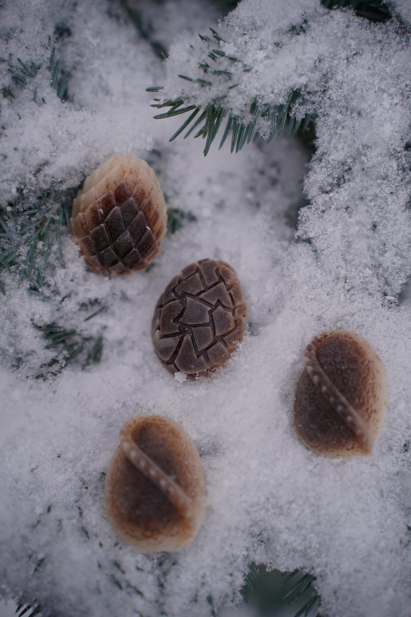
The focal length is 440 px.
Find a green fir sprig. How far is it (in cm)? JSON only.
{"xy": [220, 111], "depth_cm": 20.2}
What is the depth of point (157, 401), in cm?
22.1
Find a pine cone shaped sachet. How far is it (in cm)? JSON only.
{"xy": [119, 216], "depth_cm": 20.2}
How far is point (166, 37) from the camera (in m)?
0.25
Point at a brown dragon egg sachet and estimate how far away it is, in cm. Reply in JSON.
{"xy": [155, 485], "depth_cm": 18.0}
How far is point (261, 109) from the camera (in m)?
0.20
